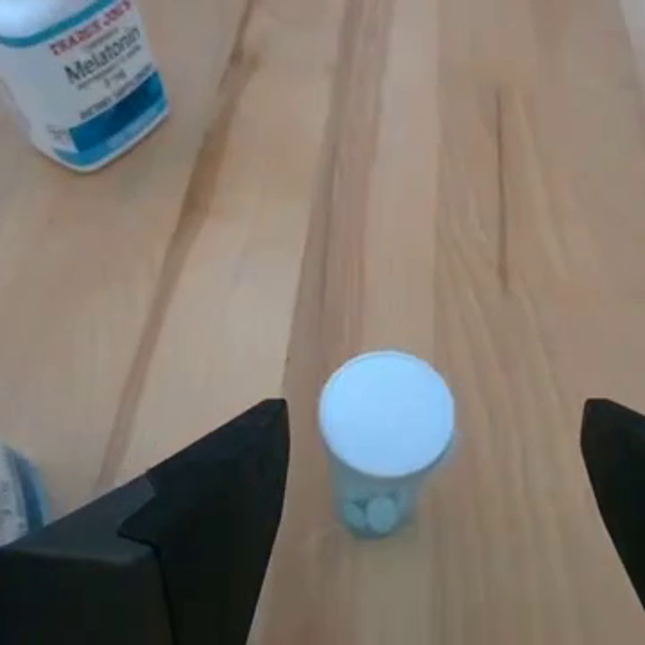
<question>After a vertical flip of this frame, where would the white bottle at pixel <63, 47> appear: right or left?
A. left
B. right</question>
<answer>A. left</answer>
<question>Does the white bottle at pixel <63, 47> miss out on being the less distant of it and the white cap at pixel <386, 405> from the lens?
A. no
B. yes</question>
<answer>B. yes</answer>
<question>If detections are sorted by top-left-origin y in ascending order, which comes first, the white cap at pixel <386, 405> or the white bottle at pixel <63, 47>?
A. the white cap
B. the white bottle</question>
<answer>B. the white bottle</answer>
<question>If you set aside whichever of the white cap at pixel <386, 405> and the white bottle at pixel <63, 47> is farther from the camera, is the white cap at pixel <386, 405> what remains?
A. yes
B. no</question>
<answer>A. yes</answer>
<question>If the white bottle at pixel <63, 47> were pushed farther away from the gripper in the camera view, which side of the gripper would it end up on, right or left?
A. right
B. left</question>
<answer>B. left</answer>
